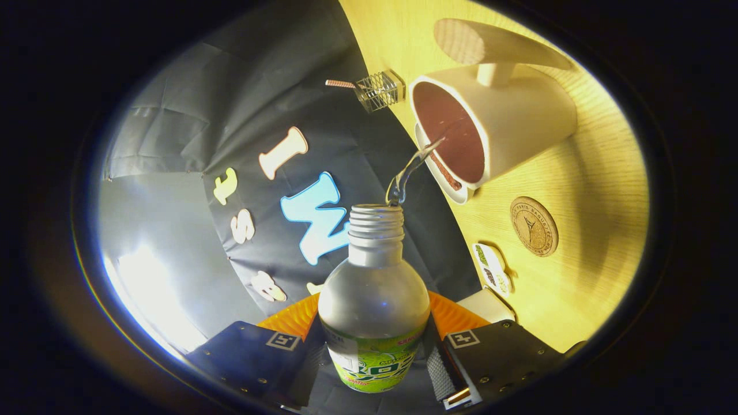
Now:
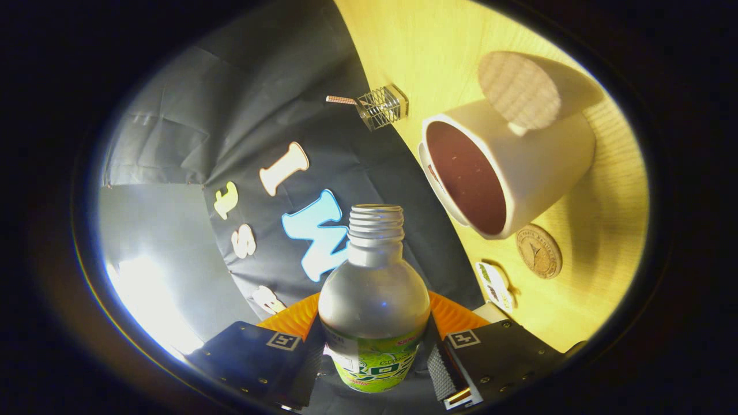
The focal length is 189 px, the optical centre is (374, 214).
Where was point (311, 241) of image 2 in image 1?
[309, 223]
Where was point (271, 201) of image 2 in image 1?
[270, 185]
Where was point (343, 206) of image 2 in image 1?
[341, 187]
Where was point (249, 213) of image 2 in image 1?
[248, 198]
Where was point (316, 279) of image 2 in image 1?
[313, 262]
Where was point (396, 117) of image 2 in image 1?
[394, 100]
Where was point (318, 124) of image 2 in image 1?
[318, 110]
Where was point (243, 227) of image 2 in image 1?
[242, 212]
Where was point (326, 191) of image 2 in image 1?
[325, 174]
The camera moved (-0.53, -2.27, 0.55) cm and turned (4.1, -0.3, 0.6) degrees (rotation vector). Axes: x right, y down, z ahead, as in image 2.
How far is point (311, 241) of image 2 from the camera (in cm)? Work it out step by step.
In image 1: (309, 223)
Lens distortion: small
Corrected for the turn = (309, 223) rotated by (-4.1, 0.3, -0.6) degrees = (310, 237)
Shift in y = 237 - 241 = -4 px, too small to triangulate
Depth by eye ~ 71.2 cm
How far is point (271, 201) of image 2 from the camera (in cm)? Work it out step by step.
In image 1: (270, 185)
Lens distortion: too large to triangulate
Depth by eye ~ 75.4 cm
